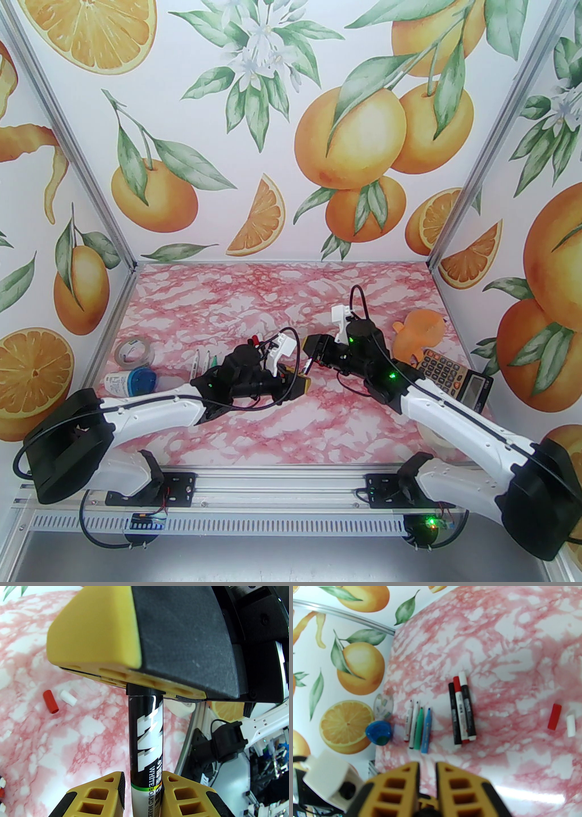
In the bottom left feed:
What is the distance that the fingertips are from the red cap at [50, 699]? In inches, please. A rough figure will do. Tell me briefly. My estimate: 8 inches.
From the wrist cam's point of view, where is the black pen at [144, 732] relative to the gripper's aim, horizontally and vertically? In inches, please. A rough figure will do. Answer in a sentence. Correction is 0 inches right and 2 inches up.
What forward advance puts the fingertips level with the white cap at [68, 697]? In inches, please. A rough figure will do. Tell me briefly. 6 inches more.
